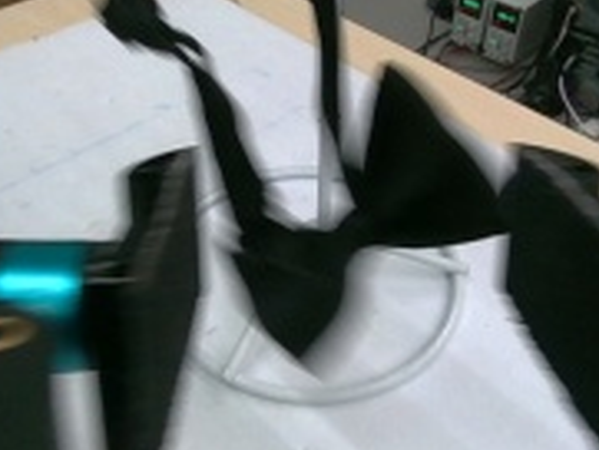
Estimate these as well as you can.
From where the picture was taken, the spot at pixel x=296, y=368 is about 11.4 in away.
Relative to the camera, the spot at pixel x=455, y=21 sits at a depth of 72.1 in.
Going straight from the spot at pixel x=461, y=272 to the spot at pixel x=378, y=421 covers 3.3 in.
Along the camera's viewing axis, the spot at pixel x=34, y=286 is 3.0 in out.
